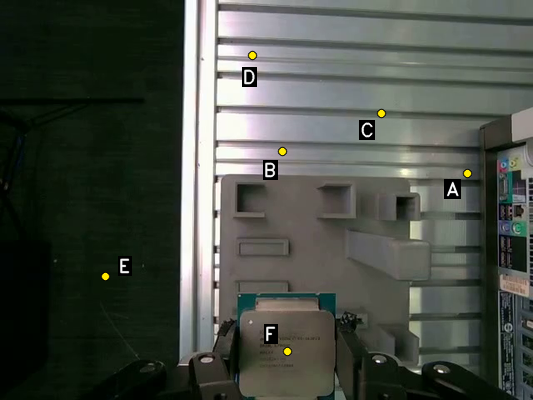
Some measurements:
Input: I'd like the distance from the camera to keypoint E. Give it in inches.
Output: 46 inches
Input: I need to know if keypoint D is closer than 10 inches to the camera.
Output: no
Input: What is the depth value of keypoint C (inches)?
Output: 15 inches
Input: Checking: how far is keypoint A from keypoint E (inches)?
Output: 46 inches
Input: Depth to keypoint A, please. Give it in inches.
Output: 15 inches
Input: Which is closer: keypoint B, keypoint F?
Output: keypoint F
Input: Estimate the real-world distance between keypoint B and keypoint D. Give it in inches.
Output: 5 inches
